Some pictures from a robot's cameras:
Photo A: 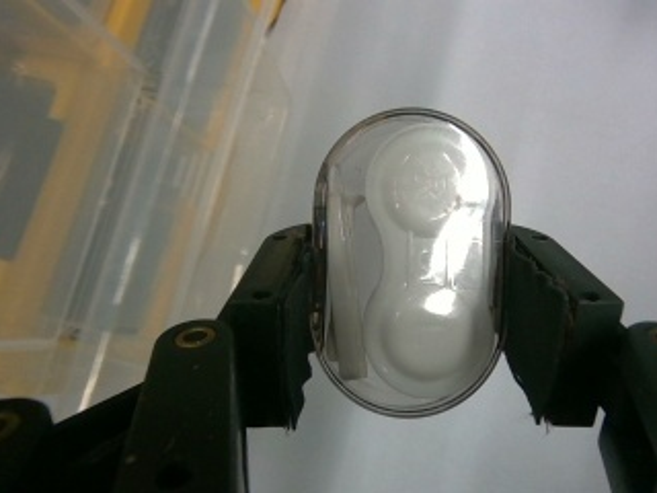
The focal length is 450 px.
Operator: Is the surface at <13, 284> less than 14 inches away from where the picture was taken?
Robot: Yes
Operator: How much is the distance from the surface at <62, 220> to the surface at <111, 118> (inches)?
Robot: 2.0 inches
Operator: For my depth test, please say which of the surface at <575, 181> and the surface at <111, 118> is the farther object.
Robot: The surface at <575, 181>
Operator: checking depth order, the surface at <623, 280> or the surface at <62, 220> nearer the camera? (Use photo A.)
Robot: The surface at <62, 220>
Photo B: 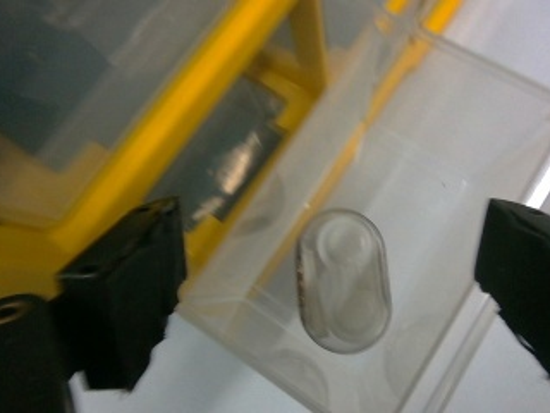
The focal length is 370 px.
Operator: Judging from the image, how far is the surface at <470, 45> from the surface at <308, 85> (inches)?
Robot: 8.3 inches
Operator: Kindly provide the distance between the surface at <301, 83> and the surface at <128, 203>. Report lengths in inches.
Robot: 5.1 inches
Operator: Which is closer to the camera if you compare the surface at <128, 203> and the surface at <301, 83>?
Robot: The surface at <128, 203>
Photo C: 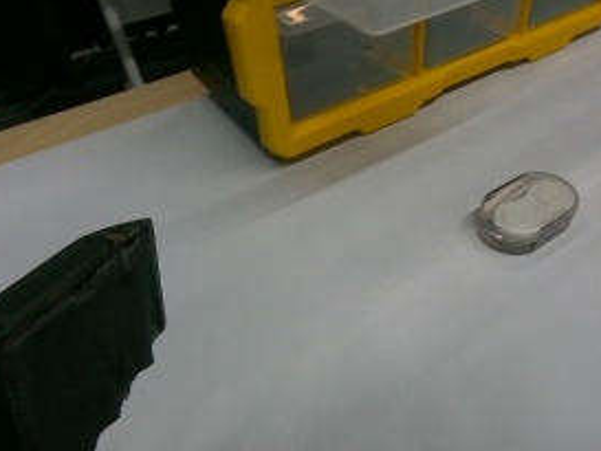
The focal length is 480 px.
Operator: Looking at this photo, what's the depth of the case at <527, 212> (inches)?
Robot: 10.3 inches
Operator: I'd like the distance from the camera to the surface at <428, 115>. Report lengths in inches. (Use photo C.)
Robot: 14.7 inches
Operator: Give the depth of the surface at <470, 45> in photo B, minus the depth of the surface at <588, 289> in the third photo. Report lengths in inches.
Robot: 3.3 inches
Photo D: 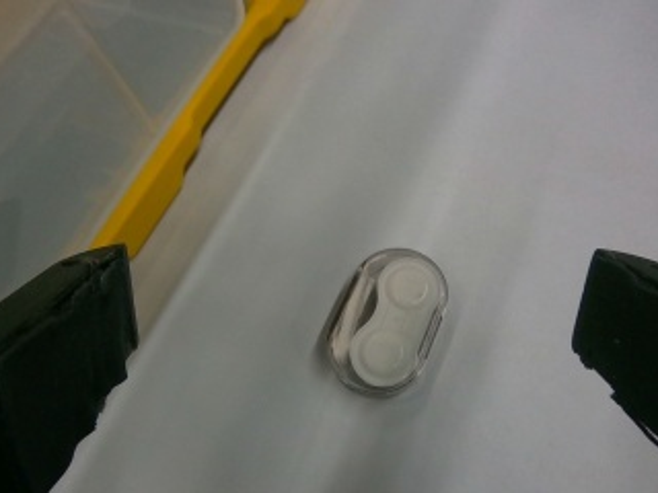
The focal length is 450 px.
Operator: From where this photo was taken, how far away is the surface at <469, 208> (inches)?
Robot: 8.7 inches
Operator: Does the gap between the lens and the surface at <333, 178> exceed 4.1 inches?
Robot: Yes
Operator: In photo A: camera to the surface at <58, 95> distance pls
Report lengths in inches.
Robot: 7.9 inches
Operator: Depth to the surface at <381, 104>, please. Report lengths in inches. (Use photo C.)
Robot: 13.8 inches
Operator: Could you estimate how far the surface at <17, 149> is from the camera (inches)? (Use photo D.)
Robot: 6.6 inches
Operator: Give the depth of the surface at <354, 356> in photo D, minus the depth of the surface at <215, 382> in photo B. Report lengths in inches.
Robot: -4.5 inches
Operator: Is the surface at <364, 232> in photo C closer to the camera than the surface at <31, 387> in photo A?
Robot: No
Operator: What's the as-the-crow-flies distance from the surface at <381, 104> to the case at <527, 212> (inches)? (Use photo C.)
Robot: 5.5 inches
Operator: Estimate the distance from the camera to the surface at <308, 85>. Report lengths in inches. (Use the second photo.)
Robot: 8.1 inches
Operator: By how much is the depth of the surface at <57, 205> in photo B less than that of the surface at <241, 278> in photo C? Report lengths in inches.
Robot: 6.4 inches
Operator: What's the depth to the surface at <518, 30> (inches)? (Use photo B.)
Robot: 12.5 inches
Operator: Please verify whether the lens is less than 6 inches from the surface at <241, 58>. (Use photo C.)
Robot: No
